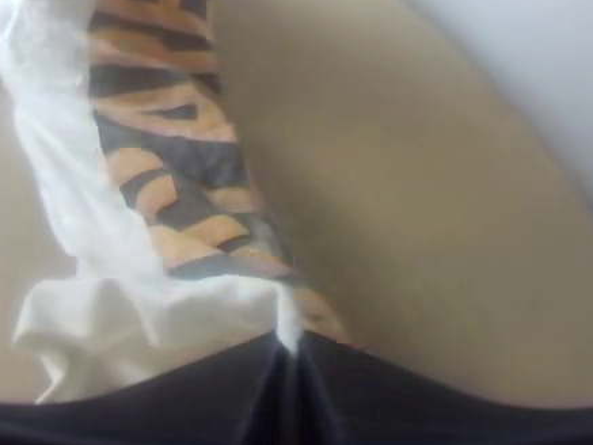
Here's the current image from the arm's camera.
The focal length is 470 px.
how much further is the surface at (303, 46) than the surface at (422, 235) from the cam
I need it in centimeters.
7.5 cm
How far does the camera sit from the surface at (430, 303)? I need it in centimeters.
29.7 cm
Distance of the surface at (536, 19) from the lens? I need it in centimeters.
54.4 cm
